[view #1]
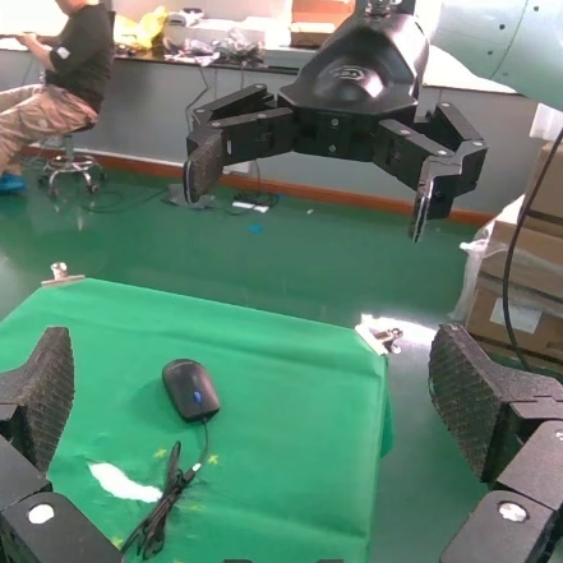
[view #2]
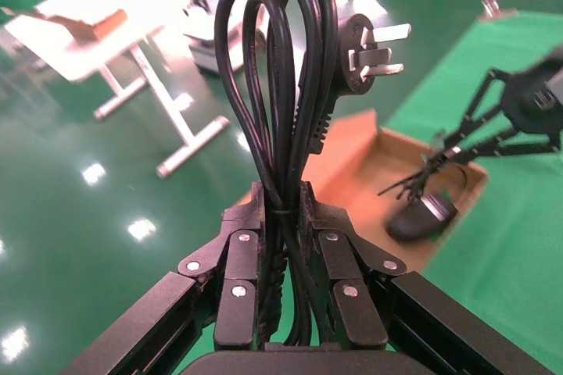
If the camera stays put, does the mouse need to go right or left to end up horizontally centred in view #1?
Right.

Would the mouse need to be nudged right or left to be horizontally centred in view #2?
Left.

